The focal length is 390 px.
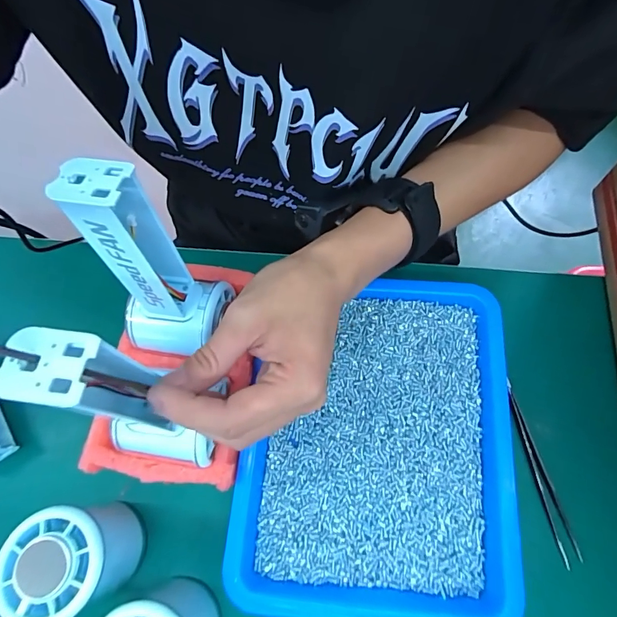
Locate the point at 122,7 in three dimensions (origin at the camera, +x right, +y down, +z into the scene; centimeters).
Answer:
(-9.7, -15.7, 21.2)

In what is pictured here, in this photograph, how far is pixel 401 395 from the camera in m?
0.269

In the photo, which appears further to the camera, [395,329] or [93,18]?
[395,329]

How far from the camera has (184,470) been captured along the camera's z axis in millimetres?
233

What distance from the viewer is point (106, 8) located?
0.694ft

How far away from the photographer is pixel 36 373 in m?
0.135

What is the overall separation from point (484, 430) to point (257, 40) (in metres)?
0.273

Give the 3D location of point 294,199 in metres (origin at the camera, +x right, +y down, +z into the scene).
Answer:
(-0.011, -0.088, 0.318)

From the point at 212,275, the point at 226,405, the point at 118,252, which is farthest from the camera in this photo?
the point at 212,275

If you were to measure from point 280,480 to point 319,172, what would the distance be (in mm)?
216

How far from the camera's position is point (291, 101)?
248 mm

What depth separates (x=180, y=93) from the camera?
0.829 ft

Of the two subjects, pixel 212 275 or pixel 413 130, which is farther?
pixel 212 275

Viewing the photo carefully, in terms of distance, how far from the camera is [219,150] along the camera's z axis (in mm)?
287

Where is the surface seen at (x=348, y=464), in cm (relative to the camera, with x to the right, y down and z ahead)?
(2.8, 10.6, 25.9)

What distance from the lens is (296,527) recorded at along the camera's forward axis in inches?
9.65

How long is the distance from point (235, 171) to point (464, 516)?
0.956 feet

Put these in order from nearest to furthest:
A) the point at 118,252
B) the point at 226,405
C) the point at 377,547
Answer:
the point at 226,405
the point at 118,252
the point at 377,547

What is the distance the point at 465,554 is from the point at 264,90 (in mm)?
314

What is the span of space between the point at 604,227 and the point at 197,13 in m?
0.324

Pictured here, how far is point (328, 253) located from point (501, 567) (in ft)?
0.683

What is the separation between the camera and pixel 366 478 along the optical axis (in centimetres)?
25.4
